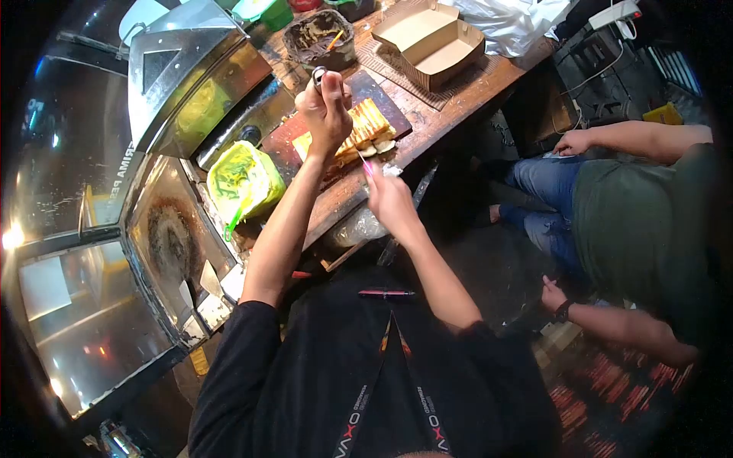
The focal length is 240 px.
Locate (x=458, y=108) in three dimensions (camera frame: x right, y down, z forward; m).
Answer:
(0.215, -0.262, 0.459)

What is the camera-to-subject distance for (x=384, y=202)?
0.375 meters

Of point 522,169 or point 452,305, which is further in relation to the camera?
point 522,169

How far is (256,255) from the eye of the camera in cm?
29.6

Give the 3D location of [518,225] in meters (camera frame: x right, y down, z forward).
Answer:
(0.963, 0.015, 1.242)

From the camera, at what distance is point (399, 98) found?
0.475 meters

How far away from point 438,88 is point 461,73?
0.081 m

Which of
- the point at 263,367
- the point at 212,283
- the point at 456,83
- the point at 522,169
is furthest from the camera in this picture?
the point at 522,169

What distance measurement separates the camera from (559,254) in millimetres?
543

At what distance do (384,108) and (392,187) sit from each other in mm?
212

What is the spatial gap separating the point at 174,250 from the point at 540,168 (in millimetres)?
1348

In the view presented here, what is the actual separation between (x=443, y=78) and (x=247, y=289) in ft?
1.869

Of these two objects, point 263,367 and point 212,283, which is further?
point 212,283

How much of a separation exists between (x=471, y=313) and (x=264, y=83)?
2.105ft

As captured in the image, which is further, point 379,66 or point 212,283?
point 212,283

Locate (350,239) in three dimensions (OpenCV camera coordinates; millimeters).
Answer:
(-33, 40, 578)

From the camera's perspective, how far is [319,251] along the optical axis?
2.412ft

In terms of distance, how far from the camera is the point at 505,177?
122.2cm

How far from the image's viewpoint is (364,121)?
41.5cm

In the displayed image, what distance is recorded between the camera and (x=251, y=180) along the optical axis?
52.7 centimetres

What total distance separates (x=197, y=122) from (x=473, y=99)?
66.8 centimetres

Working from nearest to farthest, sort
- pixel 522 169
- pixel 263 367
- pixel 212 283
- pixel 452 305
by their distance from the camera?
1. pixel 263 367
2. pixel 452 305
3. pixel 212 283
4. pixel 522 169

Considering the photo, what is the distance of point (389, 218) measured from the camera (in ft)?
1.232
